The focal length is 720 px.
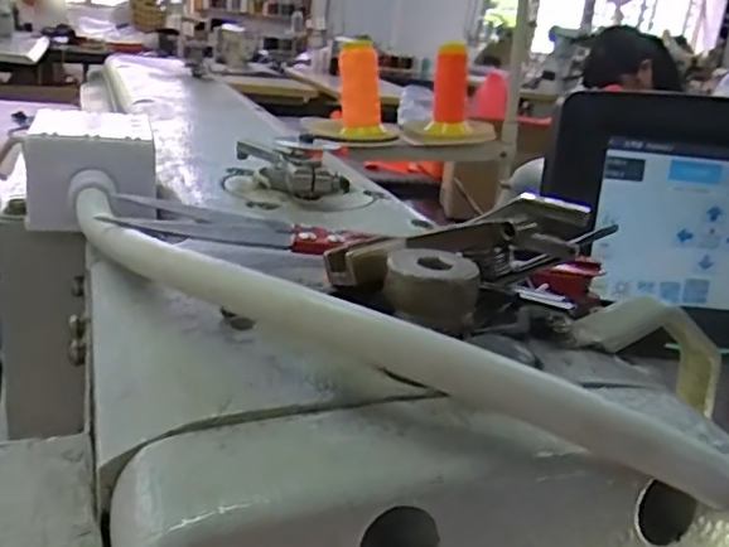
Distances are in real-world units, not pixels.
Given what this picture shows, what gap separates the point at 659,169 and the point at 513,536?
0.31m

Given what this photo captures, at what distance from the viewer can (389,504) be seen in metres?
0.10

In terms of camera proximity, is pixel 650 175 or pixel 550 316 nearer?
pixel 550 316

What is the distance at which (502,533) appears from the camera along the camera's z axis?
109mm

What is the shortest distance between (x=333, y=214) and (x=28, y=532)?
148mm

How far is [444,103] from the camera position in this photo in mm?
946

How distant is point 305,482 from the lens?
0.331 feet

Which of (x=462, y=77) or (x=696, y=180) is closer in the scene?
(x=696, y=180)

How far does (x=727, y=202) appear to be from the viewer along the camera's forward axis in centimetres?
38.1

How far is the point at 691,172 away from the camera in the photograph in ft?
1.22

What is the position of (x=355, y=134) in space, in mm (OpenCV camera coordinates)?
(-12, -172, 886)

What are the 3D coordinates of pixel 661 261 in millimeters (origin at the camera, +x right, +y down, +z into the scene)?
(159, -6, 382)

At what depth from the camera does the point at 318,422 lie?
11.4cm

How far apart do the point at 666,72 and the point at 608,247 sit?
195.0 cm

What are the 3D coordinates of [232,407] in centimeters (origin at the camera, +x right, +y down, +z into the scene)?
(-2.1, 2.1, 11.4)

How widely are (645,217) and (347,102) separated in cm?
56.1

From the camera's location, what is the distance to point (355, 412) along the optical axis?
11.7 cm

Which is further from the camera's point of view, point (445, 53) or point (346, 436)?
point (445, 53)

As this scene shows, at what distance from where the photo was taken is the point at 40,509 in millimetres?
111

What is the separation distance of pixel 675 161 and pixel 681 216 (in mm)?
29

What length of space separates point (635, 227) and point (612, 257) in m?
0.02

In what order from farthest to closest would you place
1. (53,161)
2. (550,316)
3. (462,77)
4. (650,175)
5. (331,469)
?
(462,77) > (650,175) > (53,161) > (550,316) > (331,469)

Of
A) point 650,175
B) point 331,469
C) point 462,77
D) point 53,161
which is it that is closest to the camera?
point 331,469
